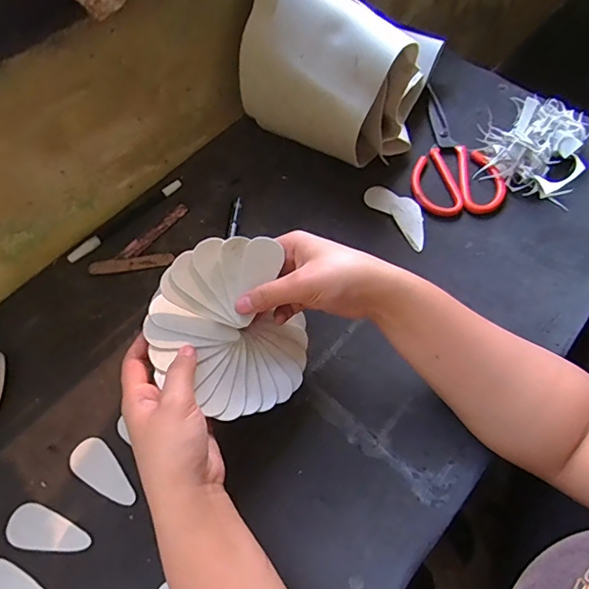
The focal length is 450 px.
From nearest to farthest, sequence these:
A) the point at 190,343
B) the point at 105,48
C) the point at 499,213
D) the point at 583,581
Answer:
the point at 583,581, the point at 190,343, the point at 105,48, the point at 499,213

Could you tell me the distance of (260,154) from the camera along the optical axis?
0.55 m

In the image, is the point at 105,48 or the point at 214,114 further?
the point at 214,114

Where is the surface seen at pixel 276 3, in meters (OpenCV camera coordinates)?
(-0.017, -0.283, 0.453)

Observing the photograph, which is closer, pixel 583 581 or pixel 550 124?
pixel 583 581

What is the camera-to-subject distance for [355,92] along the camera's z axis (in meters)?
0.43

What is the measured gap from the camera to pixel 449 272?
1.520 feet

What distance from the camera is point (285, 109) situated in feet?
1.61

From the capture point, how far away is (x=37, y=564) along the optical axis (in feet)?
1.15

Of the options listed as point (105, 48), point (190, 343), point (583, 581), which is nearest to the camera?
point (583, 581)

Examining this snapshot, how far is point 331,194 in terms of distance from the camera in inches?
20.69

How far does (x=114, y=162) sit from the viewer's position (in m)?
0.48

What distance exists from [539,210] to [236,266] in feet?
1.17

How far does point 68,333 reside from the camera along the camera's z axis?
1.479 feet

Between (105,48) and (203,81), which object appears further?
(203,81)

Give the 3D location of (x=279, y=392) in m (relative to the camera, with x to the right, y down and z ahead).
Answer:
(-0.012, 0.083, 0.376)

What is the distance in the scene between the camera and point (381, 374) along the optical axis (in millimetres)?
419

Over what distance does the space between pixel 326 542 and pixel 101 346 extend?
0.28m

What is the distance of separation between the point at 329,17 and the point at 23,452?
0.48m

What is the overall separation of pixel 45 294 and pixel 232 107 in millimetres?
298

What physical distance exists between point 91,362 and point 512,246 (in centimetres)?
44.5

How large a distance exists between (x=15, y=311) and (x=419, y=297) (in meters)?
0.40

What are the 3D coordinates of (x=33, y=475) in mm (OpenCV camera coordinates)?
(-223, 155, 383)
